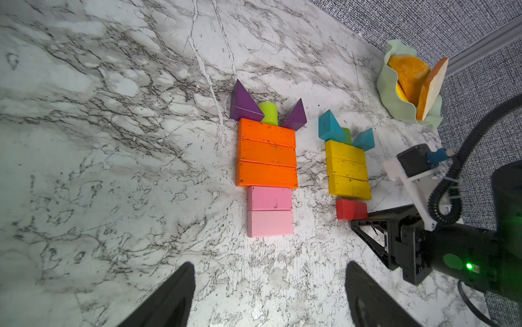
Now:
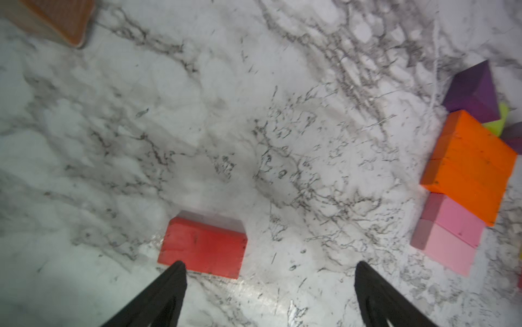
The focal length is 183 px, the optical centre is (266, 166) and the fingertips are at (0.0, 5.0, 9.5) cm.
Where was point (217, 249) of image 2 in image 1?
out of view
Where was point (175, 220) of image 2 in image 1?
out of view
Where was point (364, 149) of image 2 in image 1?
[171, 185]
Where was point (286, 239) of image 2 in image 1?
[113, 316]
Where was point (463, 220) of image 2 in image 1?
[274, 196]
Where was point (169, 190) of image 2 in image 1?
out of view
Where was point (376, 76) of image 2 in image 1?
[157, 119]
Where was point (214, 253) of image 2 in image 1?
out of view
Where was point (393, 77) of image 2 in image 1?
[176, 114]
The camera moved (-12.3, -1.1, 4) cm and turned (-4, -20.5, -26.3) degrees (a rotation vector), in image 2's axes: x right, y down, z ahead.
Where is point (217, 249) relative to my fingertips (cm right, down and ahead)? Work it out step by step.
Same point in image 1: out of view, so can't triangulate
Depth by eye ≈ 13.9 cm
Right of the camera ≈ -3.8 cm
Down from the camera ≈ 5.9 cm
Offset = (right, down, depth) − fingertips = (-3.8, 5.9, 13.9) − (0.0, 5.0, 9.5) = (-3.8, 0.9, 4.4) cm
Between the fingers? no
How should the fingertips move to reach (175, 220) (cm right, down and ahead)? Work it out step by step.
Same point in image 1: out of view, so can't triangulate
Depth by eye ≈ 13.7 cm
Right of the camera ≈ -6.8 cm
Down from the camera ≈ 3.8 cm
Offset = (right, down, depth) − fingertips = (-6.8, 3.8, 13.7) − (0.0, 5.0, 9.5) = (-6.8, -1.2, 4.2) cm
Between the fingers? no
